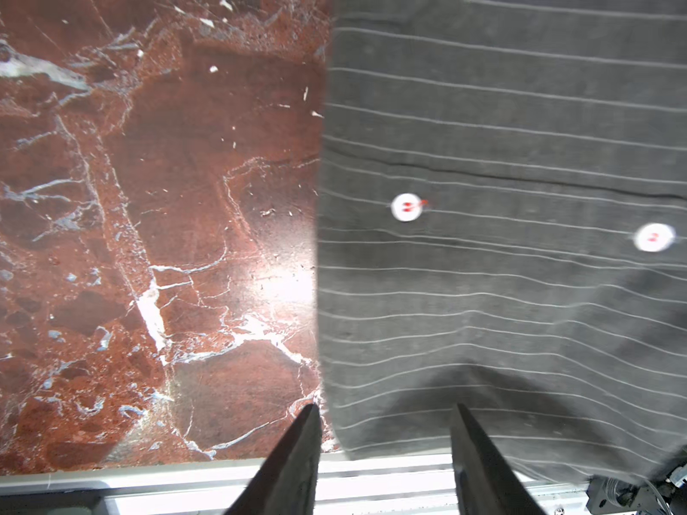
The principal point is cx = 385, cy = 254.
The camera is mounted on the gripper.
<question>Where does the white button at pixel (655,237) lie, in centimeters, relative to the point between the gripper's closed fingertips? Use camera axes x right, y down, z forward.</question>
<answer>(12.6, -5.9, 4.0)</answer>
